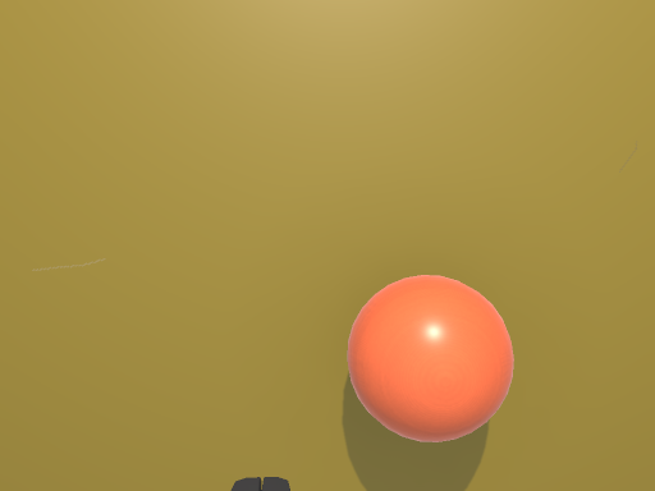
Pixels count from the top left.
In camera coordinates, the ball at pixel (430, 358) has a depth of 125 millimeters.
From the viewpoint of this photo, the spot at pixel (242, 397) is 169 millimeters away.
The distance from the ball at pixel (430, 358) to the spot at pixel (242, 397) is 69 millimeters.
